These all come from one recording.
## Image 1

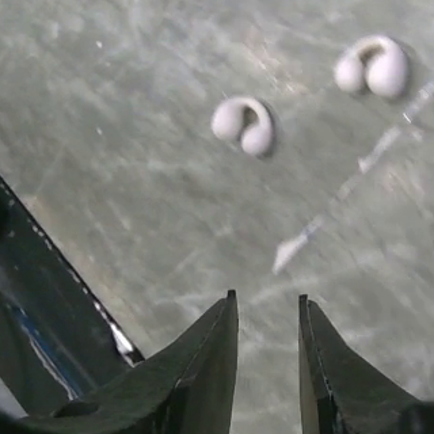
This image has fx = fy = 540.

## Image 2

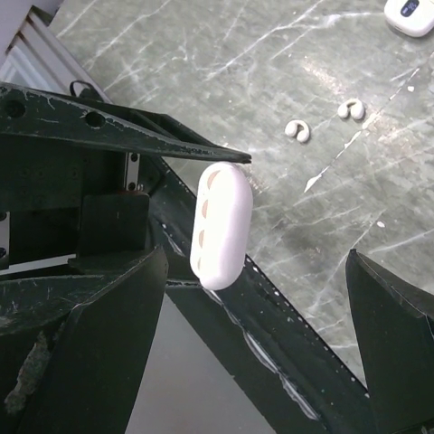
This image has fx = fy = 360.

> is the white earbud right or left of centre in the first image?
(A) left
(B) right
(B)
